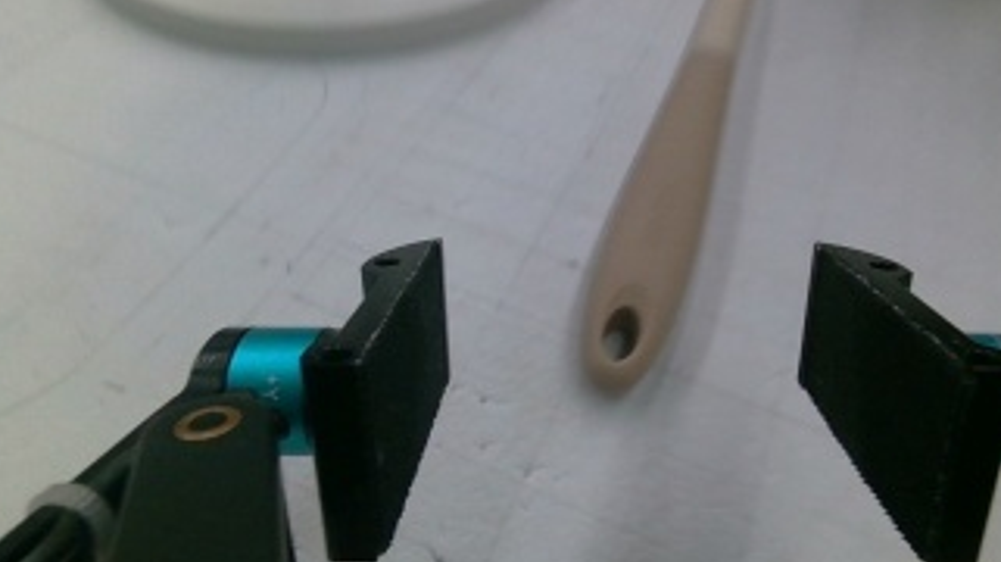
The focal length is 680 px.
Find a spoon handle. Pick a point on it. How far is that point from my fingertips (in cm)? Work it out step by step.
Where the fingertips would meet: pixel (623, 297), depth ≈ 11.2 cm
Spoon handle: pixel (656, 220), depth ≈ 17.6 cm
Forward = object depth - fingertip depth = 17.6 - 11.2 = 6.4 cm
Right of the fingertips ≈ 1.5 cm
Down from the fingertips ≈ -1.6 cm
Distance = sqrt(forward^2 + right^2 + down^2) = sqrt(6.4^2 + 1.5^2 + (-1.6)^2) = 6.8 cm
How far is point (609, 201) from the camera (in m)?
0.200
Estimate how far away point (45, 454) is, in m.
0.140
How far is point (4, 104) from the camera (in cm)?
20.8
